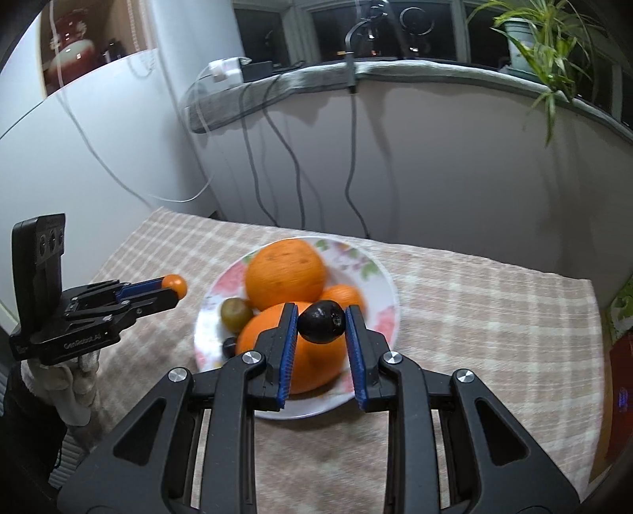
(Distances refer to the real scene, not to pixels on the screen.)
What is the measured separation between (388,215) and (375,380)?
421mm

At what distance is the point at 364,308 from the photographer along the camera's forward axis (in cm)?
19.3

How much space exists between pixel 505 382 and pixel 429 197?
331mm

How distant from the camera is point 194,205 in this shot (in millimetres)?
601

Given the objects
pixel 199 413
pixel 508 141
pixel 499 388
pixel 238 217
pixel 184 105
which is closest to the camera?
pixel 199 413

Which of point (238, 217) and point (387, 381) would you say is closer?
point (387, 381)

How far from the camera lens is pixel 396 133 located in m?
0.340

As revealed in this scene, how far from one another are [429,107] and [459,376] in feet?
1.166

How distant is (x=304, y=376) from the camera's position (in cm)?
13.4

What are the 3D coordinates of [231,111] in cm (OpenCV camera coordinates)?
(-18.0, -28.6, 42.1)

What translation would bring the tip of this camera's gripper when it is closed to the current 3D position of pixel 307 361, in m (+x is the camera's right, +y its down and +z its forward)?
(-0.008, 0.030, 0.005)

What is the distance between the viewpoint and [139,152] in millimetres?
415

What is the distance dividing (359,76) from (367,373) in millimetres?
354

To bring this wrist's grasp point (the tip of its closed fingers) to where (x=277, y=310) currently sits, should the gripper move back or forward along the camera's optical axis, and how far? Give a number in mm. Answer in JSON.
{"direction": "forward", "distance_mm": 29}

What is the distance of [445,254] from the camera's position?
0.814 ft

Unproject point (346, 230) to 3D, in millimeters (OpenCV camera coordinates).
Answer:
(62, -44, 533)

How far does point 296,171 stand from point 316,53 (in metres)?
0.864

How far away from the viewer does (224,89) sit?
0.404 meters

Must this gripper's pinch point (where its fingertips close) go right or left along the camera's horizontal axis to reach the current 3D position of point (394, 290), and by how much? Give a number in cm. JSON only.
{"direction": "right", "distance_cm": 6.0}

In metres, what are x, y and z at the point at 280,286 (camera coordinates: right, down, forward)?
(-0.029, 0.028, 0.183)

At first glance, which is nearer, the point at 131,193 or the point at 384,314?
the point at 384,314

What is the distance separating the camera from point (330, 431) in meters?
0.145

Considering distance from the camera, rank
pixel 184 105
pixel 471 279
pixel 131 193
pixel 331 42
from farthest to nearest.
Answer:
1. pixel 331 42
2. pixel 184 105
3. pixel 131 193
4. pixel 471 279

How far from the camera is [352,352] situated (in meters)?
0.091

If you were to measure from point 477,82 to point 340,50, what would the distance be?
965mm

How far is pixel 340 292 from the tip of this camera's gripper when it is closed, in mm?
61

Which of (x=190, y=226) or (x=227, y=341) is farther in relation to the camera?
(x=190, y=226)
